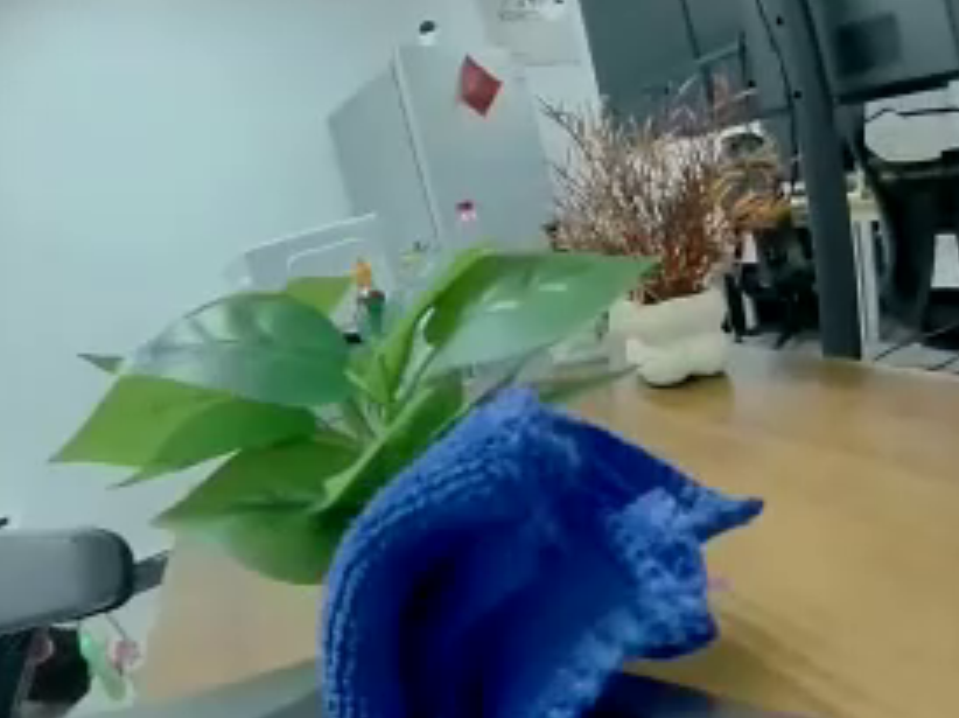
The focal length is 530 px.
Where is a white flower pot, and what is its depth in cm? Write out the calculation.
Location: (673, 344)
Edge pixels: (627, 346), (724, 331)
Size in pixels = √((724 - 627)² + (346 - 331)²) = 98 px
Physical size ≈ 9.4 cm
Distance from the camera = focal length · physical size / size in pixels = 530 · 9.4 / 98 = 50.8 cm
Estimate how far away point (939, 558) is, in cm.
19.3
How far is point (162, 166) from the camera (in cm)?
163.0
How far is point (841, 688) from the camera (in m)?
0.159
